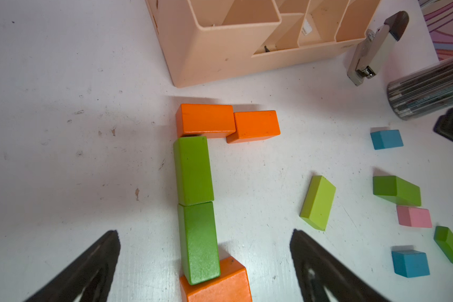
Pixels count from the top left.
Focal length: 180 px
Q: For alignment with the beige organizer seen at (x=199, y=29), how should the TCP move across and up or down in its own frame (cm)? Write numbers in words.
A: left by zero centimetres, up by ten centimetres
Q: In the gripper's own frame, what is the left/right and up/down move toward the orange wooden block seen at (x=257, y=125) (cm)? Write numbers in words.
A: right by six centimetres, up by one centimetre
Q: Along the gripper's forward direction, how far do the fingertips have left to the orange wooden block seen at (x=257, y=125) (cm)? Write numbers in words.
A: twelve centimetres
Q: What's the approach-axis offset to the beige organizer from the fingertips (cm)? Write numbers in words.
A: eight centimetres
